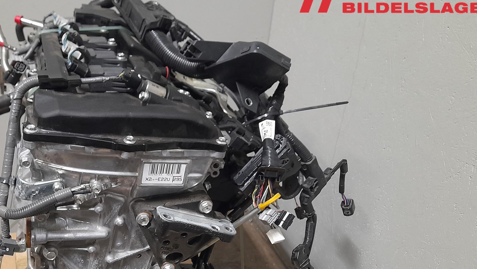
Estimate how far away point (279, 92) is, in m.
0.75
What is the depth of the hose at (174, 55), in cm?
80.6
